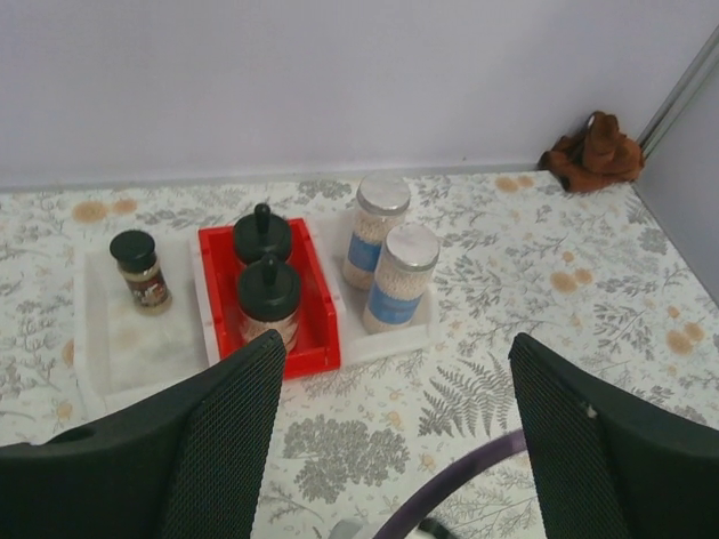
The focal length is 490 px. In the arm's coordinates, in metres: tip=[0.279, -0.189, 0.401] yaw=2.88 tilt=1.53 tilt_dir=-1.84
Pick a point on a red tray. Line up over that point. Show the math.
Red tray: at (314, 356)
Going straight down, the gripper lands: below the picture
Error right in the picture ≈ -0.026 m
Error up in the picture ≈ 0.179 m
Picture right, in the arm's axes = (cos(yaw), sin(yaw)) = (cos(2.88), sin(2.88)) = (-0.966, 0.259)
Picture up, in the arm's axes = (-sin(yaw), cos(yaw)) = (-0.259, -0.966)
Move = error right × picture right + error up × picture up = -0.026 × (-0.966, 0.259) + 0.179 × (-0.259, -0.966) = (-0.021, -0.180) m
New position = tip + move = (0.279, -0.189) + (-0.021, -0.180) = (0.258, -0.369) m
Length of the move = √((-0.021)² + (-0.180)²) = 0.181 m
Lined up before the move (within 0.02 m)? 0.181 ≥ 0.02, so no
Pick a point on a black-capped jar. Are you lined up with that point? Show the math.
Black-capped jar: at (132, 244)
Going straight down, the gripper lands: below the picture
Error right in the picture ≈ -0.216 m
Error up in the picture ≈ 0.246 m
Picture right, in the arm's axes = (cos(yaw), sin(yaw)) = (cos(2.88), sin(2.88)) = (-0.966, 0.259)
Picture up, in the arm's axes = (-sin(yaw), cos(yaw)) = (-0.259, -0.966)
Move = error right × picture right + error up × picture up = -0.216 × (-0.966, 0.259) + 0.246 × (-0.259, -0.966) = (0.145, -0.294) m
New position = tip + move = (0.279, -0.189) + (0.145, -0.294) = (0.424, -0.483) m
Length of the move = √(0.145² + (-0.294)²) = 0.328 m
Lined up (within 0.02 m)? 0.328 ≥ 0.02, so no
